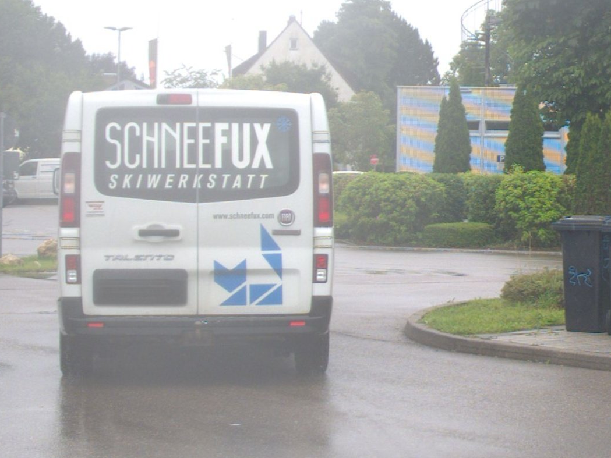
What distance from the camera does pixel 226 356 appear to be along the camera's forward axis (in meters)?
12.9

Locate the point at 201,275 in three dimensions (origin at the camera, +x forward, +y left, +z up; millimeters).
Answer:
(12905, 669, -298)

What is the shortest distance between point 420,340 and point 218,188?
4.33 meters

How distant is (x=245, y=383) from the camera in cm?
1340

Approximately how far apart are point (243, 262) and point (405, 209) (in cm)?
3346

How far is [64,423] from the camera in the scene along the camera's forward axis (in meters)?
12.7

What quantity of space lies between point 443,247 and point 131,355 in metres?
31.7

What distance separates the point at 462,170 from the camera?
2246 inches

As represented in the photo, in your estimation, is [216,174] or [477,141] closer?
[216,174]

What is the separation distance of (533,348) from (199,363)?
3.13m

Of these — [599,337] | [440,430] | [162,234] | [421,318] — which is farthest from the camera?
[421,318]

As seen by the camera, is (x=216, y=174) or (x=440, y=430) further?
(x=216, y=174)

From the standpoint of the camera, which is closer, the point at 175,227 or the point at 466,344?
the point at 175,227

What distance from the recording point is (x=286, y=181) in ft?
42.6

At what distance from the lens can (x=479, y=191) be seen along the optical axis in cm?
4887

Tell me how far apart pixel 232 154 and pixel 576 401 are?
106 inches

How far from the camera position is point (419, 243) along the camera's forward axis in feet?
150

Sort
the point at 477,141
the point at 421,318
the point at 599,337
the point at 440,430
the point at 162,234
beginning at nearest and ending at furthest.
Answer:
the point at 440,430, the point at 162,234, the point at 599,337, the point at 421,318, the point at 477,141

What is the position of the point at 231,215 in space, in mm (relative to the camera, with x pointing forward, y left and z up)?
(12952, 478, 86)

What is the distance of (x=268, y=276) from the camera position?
1295 centimetres

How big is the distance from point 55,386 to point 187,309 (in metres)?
0.99

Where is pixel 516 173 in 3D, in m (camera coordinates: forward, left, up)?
(52.15, -5.52, 1.45)

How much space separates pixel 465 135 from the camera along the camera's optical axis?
57090 mm
